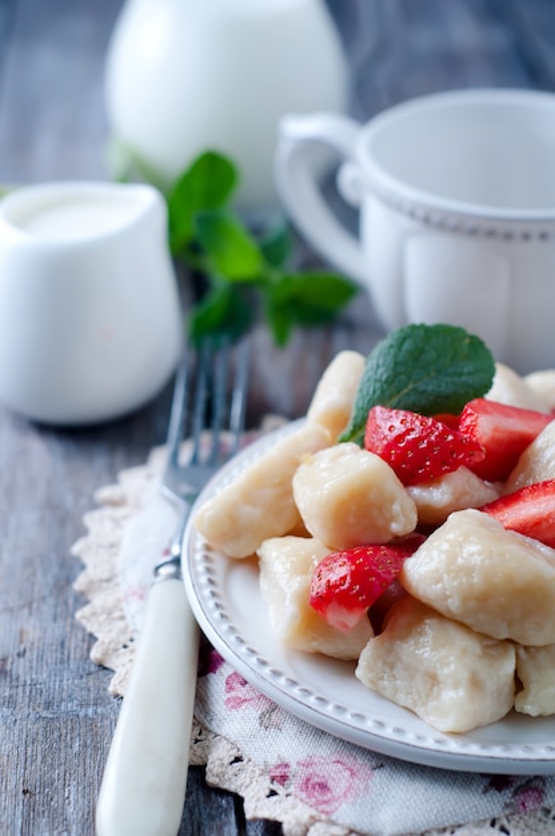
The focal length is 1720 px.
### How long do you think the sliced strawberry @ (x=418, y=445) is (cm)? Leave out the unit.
2.8

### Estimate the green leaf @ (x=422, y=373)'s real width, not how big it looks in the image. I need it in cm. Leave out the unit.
2.3

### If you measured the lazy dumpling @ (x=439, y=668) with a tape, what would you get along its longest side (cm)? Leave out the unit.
3.5

